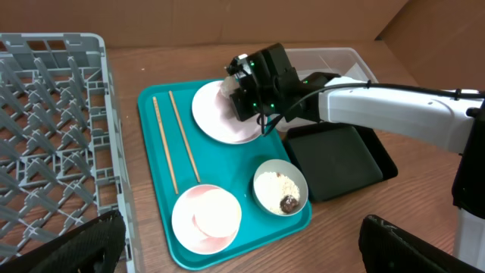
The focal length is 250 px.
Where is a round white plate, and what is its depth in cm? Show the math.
Position in the image: (214, 117)
Endpoints: (197, 91), (249, 141)
Size in pixels = √((249 − 197)² + (141 − 91)²) = 72 px
True size ≈ 17.5 cm
Depth = focal length × true size ÷ size in pixels = 250 × 17.5 ÷ 72 = 60.8 cm
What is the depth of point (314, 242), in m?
0.51
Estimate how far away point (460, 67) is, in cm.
79.2
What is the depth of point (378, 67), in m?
0.91
